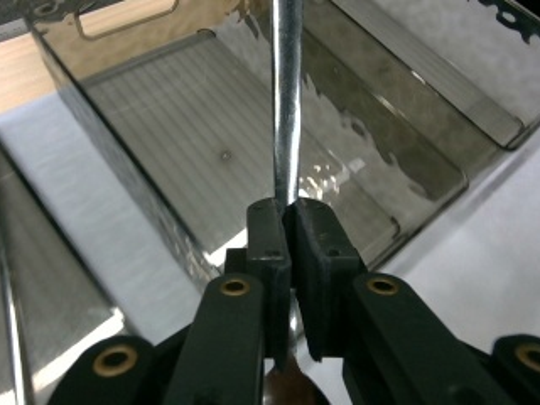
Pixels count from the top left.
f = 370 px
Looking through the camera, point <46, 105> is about 276 mm away.
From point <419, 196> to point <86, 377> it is 237 mm.
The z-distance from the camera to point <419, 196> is 249 mm.
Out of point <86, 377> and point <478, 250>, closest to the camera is point <86, 377>.
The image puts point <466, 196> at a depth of 309 mm.
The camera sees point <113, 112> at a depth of 283 mm.
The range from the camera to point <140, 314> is 221 mm.
